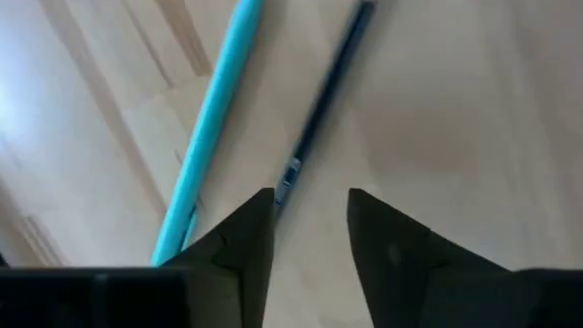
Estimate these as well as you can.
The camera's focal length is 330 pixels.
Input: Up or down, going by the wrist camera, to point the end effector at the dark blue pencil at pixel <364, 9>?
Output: Up.
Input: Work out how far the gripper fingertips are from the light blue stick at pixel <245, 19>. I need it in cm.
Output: 6.8 centimetres.
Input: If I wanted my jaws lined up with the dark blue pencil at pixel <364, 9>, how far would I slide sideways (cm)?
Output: Right by 1.6 centimetres.
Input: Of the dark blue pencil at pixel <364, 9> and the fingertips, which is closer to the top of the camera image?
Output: The dark blue pencil at pixel <364, 9>.
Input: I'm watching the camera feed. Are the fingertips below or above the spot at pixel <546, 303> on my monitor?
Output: Above.
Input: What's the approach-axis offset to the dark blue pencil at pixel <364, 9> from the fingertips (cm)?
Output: 2.6 centimetres.
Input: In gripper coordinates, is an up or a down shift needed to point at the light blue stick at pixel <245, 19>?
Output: Up.
